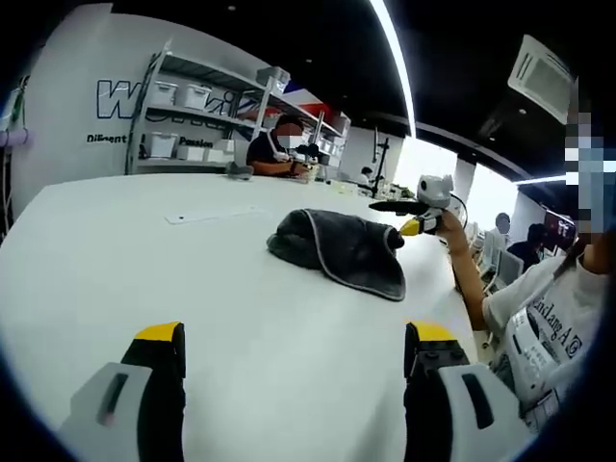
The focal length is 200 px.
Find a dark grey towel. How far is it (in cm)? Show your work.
Location: (351, 247)
Edge pixels: (278, 227), (400, 266)
Apparent size = √((400 - 278)² + (266 - 227)²) = 128 px
Physical size ≈ 22.3 cm
Depth = focal length · physical size / apparent size = 200 · 22.3 / 128 = 34.8 cm
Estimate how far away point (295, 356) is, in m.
0.158
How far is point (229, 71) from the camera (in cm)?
164.8
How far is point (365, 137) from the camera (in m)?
5.599
